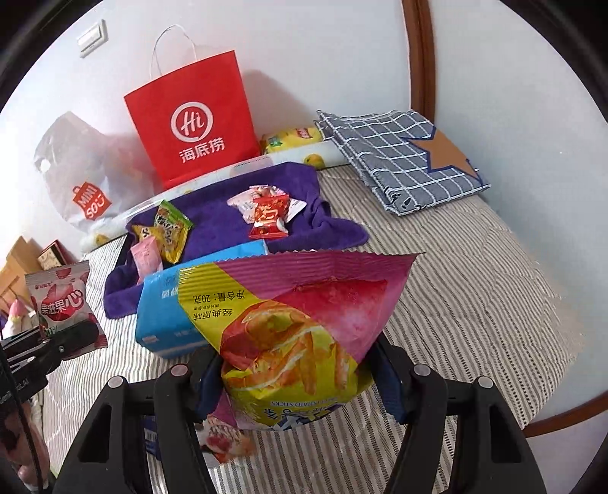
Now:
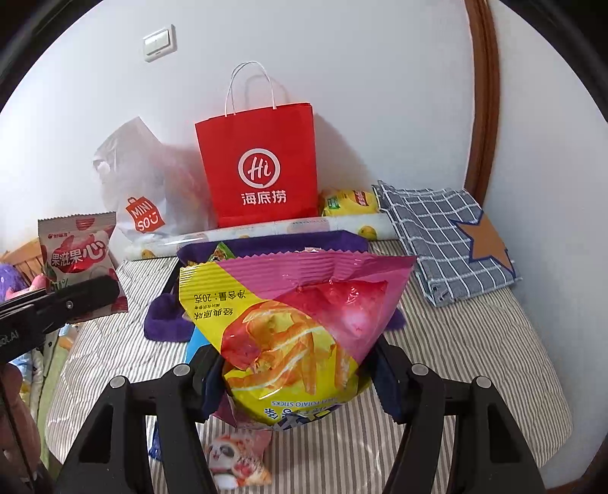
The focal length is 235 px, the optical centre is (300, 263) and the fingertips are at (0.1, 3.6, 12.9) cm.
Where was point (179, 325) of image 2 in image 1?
[130, 293]
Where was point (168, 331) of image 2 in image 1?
[124, 304]
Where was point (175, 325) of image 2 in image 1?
[127, 294]
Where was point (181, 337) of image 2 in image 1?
[136, 306]
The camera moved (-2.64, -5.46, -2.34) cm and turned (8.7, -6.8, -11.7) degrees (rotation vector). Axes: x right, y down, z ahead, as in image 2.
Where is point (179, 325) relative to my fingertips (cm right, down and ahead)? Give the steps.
Match in image 1: (130, 293)
Lens distortion: too large to triangulate
Estimated depth: about 29.4 cm
Right of the camera: about -17.2 cm
Down from the camera: about 8.8 cm
From the fingertips = (right, down, depth) - fingertips = (-17.2, 8.8, 29.4) - (0.1, 3.6, 12.9) = (-17.3, 5.2, 16.5) cm
If I closed now, would that point be between the fingertips? no
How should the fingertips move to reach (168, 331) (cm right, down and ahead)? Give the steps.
Match in image 1: (124, 304)
Lens distortion: too large to triangulate
Estimated depth: about 29.6 cm
Right of the camera: about -19.3 cm
Down from the camera: about 10.0 cm
From the fingertips = (right, down, depth) - fingertips = (-19.3, 10.0, 29.6) - (0.1, 3.6, 12.9) = (-19.4, 6.4, 16.7) cm
If I closed now, would that point be between the fingertips? no
